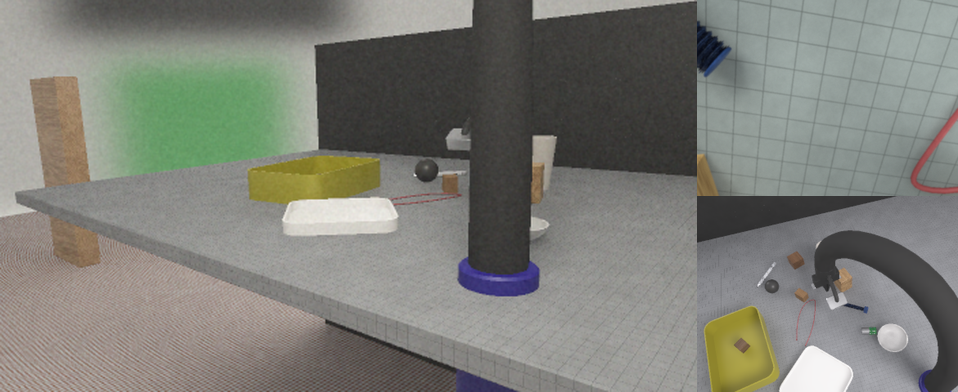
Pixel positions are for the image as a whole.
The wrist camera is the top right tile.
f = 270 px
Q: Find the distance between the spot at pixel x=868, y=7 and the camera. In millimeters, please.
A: 110 millimeters
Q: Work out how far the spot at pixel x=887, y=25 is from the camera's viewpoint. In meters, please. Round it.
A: 0.11 meters
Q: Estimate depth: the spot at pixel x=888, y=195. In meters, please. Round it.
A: 0.15 meters
